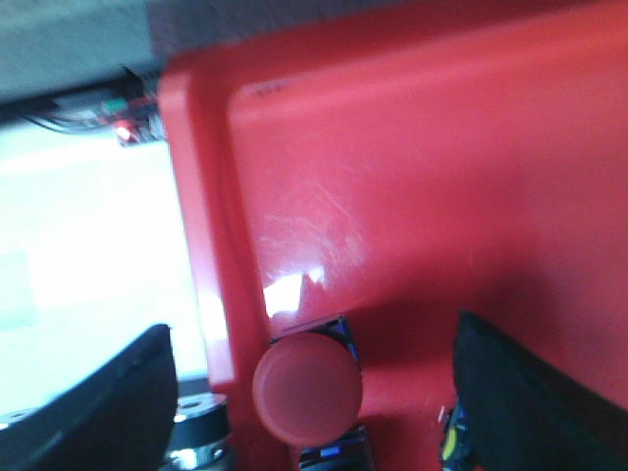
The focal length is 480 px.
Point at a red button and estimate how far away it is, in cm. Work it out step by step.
Location: (308, 380)
Edges: (307, 333), (307, 446)
Size in the image = 446 − 333 = 113 px
Real size ≈ 3.8 cm
Depth = focal length × real size ÷ size in the image = 480 × 3.8 ÷ 113 = 16.1 cm
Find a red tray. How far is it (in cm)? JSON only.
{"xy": [397, 167], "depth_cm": 24.5}
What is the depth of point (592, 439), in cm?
6.6
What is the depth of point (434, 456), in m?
0.233
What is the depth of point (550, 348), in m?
0.230
